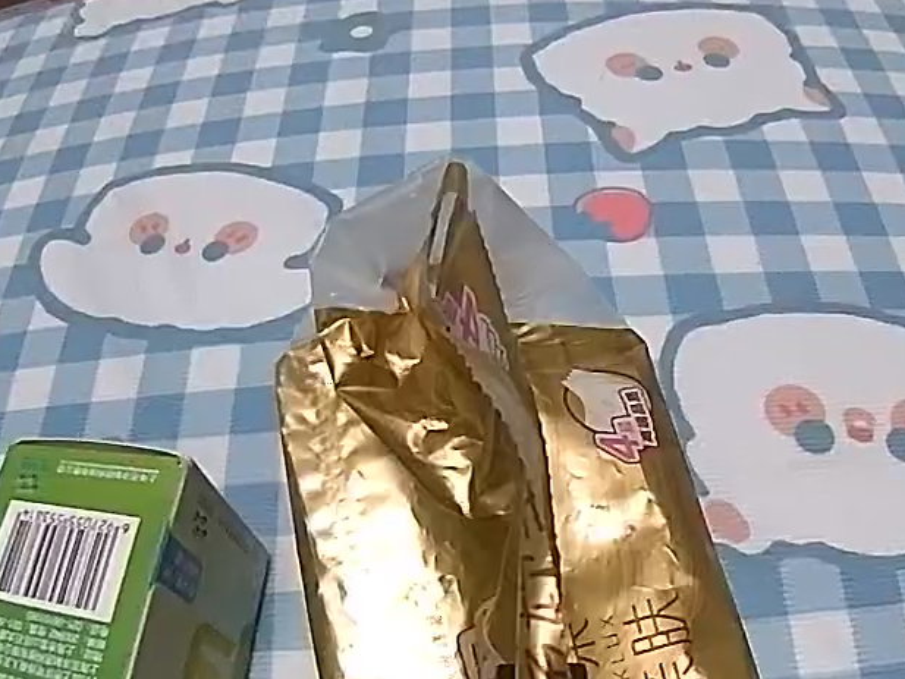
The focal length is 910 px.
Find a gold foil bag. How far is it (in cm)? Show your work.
Pixel: (489, 480)
Opposite edges: (314, 644), (702, 518)
Apparent span = sqrt((702 - 314)^2 + (644 - 518)^2) = 408 px
Actual span: about 6.1 cm
Depth = focal length * actual span / apparent span = 910 * 6.1 / 408 = 13.6 cm
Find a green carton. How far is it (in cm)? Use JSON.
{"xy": [88, 666], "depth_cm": 14.5}
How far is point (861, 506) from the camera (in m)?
0.22
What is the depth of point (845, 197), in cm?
26.9
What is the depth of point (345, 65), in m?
0.30
